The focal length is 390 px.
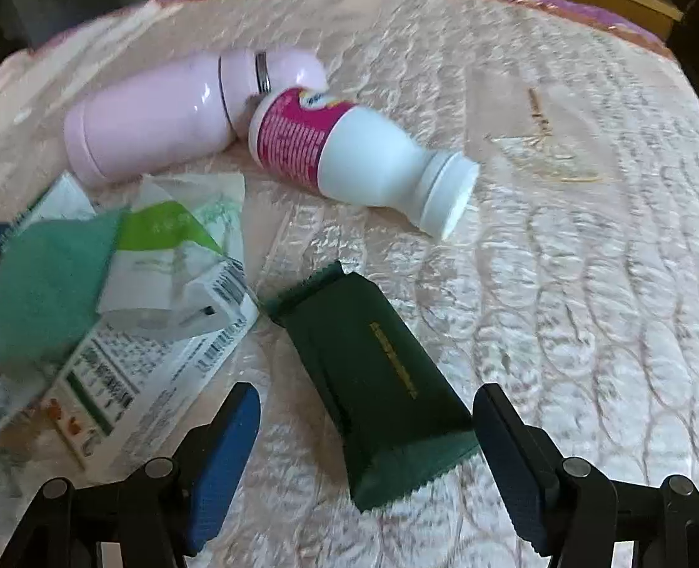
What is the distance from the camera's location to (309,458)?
0.135 m

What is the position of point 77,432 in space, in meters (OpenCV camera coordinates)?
(-0.109, 0.058, 0.118)

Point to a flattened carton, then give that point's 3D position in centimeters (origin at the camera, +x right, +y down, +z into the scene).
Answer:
(131, 380), at (-8.3, 3.6, 12.8)

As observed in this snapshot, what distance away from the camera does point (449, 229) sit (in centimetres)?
17.0

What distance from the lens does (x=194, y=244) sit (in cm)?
13.3

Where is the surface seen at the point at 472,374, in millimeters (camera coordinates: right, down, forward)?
(49, 36, 145)

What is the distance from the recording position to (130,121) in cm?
18.3

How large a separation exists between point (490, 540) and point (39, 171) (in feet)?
1.428

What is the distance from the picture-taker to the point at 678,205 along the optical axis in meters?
0.178

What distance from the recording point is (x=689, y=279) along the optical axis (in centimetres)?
15.2

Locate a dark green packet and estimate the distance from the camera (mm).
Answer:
[375,385], 125 mm

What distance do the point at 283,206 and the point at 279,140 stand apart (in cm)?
3.9

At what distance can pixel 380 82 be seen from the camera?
0.259m

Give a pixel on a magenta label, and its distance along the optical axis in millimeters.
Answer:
(296, 138), 166 millimeters

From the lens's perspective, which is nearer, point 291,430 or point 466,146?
point 291,430

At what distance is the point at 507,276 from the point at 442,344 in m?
0.046

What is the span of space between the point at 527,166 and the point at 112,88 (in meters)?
0.255

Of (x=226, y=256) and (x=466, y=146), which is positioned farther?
(x=466, y=146)

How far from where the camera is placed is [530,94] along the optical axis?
24.1 cm

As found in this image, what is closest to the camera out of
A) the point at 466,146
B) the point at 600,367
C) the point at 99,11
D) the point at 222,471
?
the point at 222,471
